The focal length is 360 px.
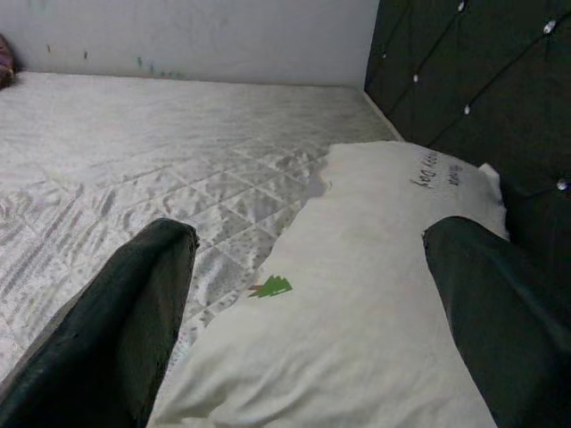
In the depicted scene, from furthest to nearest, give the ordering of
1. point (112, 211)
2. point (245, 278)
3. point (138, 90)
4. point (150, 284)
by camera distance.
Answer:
point (138, 90) > point (112, 211) > point (245, 278) > point (150, 284)

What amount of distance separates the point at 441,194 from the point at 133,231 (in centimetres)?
48.9

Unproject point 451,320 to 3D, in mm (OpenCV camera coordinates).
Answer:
(43, 28, 93)

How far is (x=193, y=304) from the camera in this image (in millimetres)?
508

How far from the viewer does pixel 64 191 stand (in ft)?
2.323

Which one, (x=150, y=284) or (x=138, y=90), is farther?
(x=138, y=90)

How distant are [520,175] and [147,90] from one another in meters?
1.068

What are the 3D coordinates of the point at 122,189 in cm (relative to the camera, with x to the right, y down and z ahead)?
(-32.1, -4.3, 72.6)

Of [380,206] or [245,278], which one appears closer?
[380,206]

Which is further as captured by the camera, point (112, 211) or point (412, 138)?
point (412, 138)

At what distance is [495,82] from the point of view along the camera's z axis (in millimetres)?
651

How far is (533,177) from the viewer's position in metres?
0.567

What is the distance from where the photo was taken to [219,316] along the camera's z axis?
15.15 inches

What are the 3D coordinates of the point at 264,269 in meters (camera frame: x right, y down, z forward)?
(-0.024, 0.069, 0.434)

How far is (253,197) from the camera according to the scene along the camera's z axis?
28.86 inches

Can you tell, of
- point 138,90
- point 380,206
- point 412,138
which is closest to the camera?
point 380,206

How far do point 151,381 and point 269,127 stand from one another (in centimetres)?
97.3

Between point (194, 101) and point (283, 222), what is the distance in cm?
64.8

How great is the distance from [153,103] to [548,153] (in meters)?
0.987

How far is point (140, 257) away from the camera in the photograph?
0.074m

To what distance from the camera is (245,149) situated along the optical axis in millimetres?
895

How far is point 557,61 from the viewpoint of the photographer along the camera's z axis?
528mm

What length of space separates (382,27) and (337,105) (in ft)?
0.924
